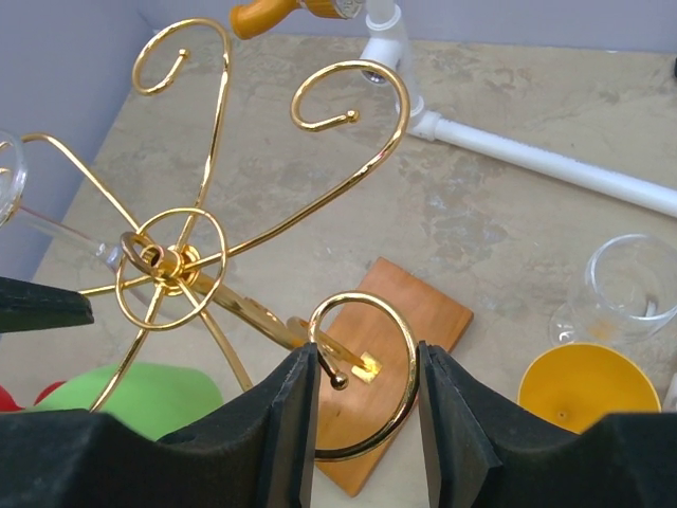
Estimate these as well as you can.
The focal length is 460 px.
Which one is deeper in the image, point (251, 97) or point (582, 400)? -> point (251, 97)
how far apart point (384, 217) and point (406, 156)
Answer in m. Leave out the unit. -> 0.085
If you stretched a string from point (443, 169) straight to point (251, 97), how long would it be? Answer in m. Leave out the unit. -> 0.311
